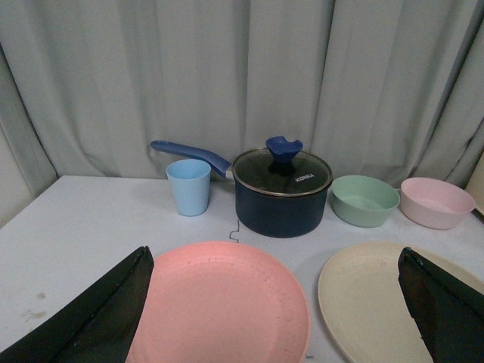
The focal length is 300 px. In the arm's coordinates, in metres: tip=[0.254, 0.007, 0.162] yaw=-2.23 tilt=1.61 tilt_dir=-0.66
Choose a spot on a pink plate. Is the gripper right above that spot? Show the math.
Pink plate: at (224, 302)
Where the gripper would land: below the image
Gap right in the image ≈ -0.022 m
Gap up in the image ≈ 0.193 m
Image right, in the arm's axes = (cos(yaw), sin(yaw)) = (cos(-2.23), sin(-2.23)) = (-0.612, -0.790)
Image up, in the arm's axes = (-sin(yaw), cos(yaw)) = (0.790, -0.612)
Move = gap right · image right + gap up · image up = -0.022 · (-0.612, -0.790) + 0.193 · (0.790, -0.612) = (0.166, -0.101) m
Goal = tip + move = (0.254, 0.007) + (0.166, -0.101) = (0.420, -0.094) m
Length of the move = √(0.166² + (-0.101)²) = 0.194 m
Lined up (within 0.02 m)? 0.194 ≥ 0.02, so no
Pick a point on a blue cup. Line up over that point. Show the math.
Blue cup: at (187, 197)
Where the gripper would land: below the image
Gap right in the image ≈ -0.095 m
Gap up in the image ≈ 0.371 m
Image right, in the arm's axes = (cos(yaw), sin(yaw)) = (cos(-2.23), sin(-2.23)) = (-0.612, -0.790)
Image up, in the arm's axes = (-sin(yaw), cos(yaw)) = (0.790, -0.612)
Move = gap right · image right + gap up · image up = -0.095 · (-0.612, -0.790) + 0.371 · (0.790, -0.612) = (0.351, -0.152) m
Goal = tip + move = (0.254, 0.007) + (0.351, -0.152) = (0.605, -0.145) m
Length of the move = √(0.351² + (-0.152)²) = 0.382 m
Already lined up (within 0.02 m)? 0.382 ≥ 0.02, so no
